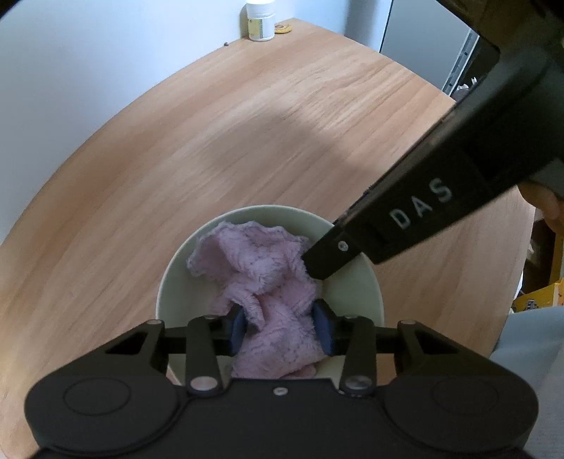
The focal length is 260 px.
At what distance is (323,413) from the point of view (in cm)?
5.1

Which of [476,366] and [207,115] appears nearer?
[476,366]

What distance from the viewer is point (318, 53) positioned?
30.3cm

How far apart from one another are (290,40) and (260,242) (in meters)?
0.352

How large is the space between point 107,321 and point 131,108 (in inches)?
9.87

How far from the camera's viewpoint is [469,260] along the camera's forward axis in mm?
206

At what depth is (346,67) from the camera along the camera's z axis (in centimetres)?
29.2

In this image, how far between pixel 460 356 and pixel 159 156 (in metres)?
0.273

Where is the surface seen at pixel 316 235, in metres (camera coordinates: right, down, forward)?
(0.019, -0.009, 0.155)

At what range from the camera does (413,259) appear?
0.204m

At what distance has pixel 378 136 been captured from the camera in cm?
24.8

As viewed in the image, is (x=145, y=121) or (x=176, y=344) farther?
(x=145, y=121)

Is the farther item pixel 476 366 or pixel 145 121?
pixel 145 121

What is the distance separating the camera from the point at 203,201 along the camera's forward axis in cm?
21.6

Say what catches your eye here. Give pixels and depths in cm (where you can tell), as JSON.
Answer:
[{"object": "pink cloth", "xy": [253, 261], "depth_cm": 14.2}, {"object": "small yellow tin", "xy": [282, 28], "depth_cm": 32.1}, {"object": "pale green bowl", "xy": [353, 282]}, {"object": "white jar", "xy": [261, 21], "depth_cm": 27.7}]

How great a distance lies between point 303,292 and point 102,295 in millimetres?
167

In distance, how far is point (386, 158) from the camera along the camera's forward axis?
0.238 metres

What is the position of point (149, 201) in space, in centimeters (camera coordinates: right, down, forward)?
(-11.8, -4.3, 21.5)
